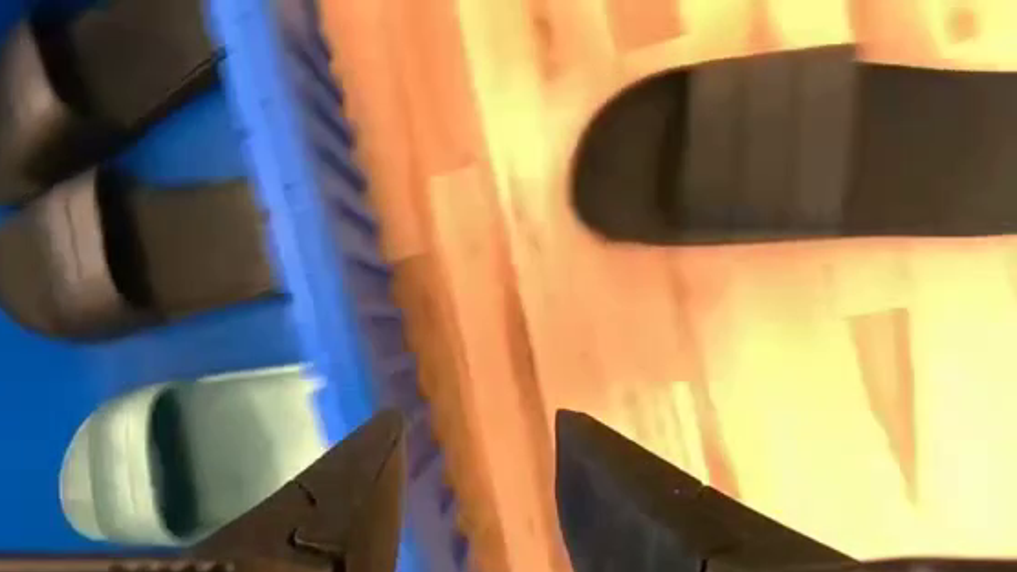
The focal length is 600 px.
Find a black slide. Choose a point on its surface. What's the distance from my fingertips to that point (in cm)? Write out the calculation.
Where the fingertips would meet: at (490, 439), depth ≈ 11.0 cm
Black slide: at (810, 143), depth ≈ 32.1 cm
Ahead = object depth - fingertip depth = 32.1 - 11.0 = 21.1 cm
Right of the fingertips ≈ 19.5 cm
Down from the fingertips ≈ -12.4 cm
Straight-line distance = √(ahead² + right² + down²) = √(21.1² + 19.5² + (-12.4)²) = 31.3 cm
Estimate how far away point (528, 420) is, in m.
0.390
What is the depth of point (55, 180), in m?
0.411
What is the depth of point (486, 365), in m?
0.395
